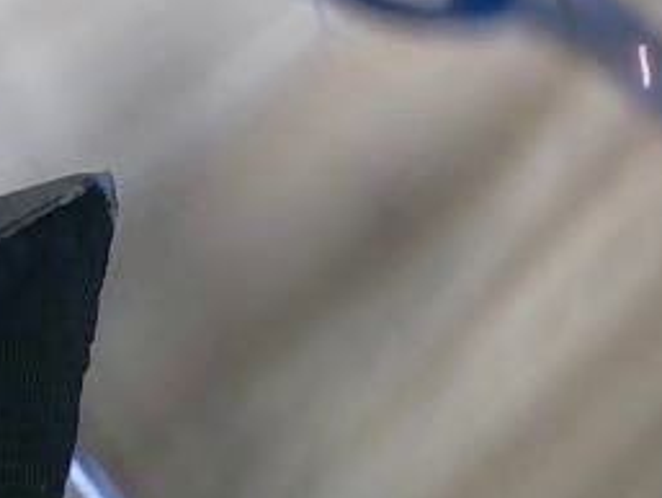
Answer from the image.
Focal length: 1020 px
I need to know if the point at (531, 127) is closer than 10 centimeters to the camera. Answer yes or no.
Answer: no
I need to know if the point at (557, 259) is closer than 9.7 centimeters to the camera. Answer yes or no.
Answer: no
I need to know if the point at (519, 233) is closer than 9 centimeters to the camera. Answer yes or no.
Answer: no
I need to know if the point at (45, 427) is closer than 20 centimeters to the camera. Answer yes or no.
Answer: yes
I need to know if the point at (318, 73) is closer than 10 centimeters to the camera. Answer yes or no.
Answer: no
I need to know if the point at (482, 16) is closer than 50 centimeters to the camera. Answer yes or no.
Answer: yes
